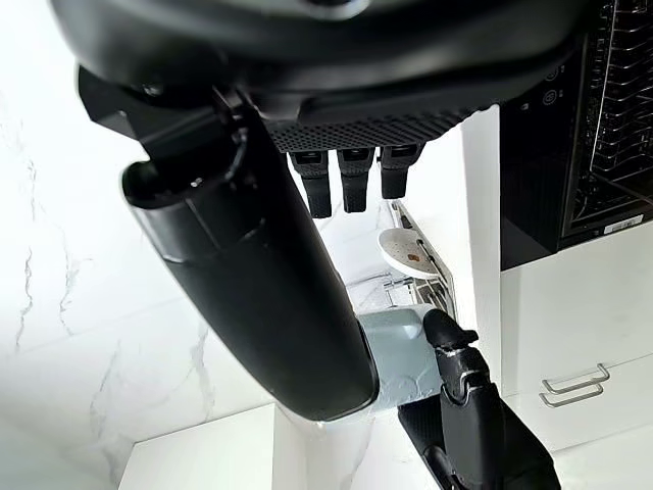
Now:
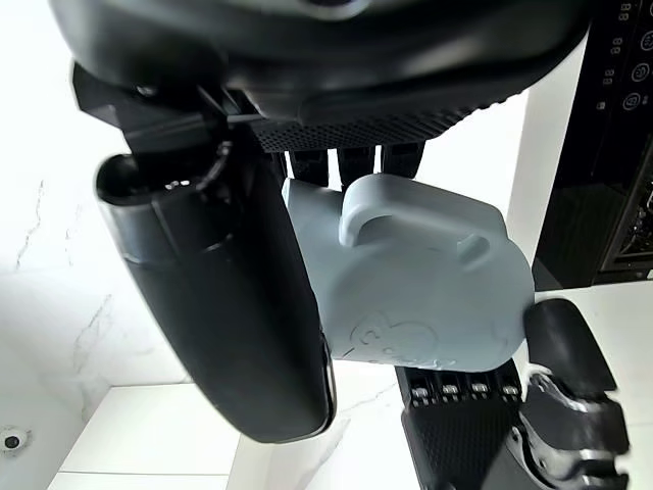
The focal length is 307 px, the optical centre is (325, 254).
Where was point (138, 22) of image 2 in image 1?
on the gripper
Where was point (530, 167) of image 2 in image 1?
[477, 171]
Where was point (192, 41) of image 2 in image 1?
on the gripper
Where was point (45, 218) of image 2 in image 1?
[36, 296]
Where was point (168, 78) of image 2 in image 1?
on the gripper
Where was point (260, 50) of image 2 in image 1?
on the gripper
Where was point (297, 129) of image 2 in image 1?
on the gripper
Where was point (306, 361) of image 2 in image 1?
on the gripper
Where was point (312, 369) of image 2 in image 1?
on the gripper
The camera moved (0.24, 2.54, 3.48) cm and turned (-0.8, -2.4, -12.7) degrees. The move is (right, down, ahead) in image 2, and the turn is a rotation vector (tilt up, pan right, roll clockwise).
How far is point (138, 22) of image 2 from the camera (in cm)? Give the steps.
Same point in image 1: it moves with the camera, so can't triangulate
Depth by eye: about 4.2 cm
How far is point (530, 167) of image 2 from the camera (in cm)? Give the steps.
Same point in image 1: (477, 171)
Lens distortion: small
With the camera's turn undone = (477, 171) rotated by (0.8, 2.4, 12.7) degrees = (509, 202)
Shift in y = 202 - 167 = 35 px
Pixels from centre = 202 - 254 = -52 px
Depth = (focal length * move down - pixels from centre * move ahead) / shift = (307 * 2.54 - (-52) * 3.48) / 35 = (779.78 - (-180.96)) / 35 = 960.74 / 35 = 27.4 cm
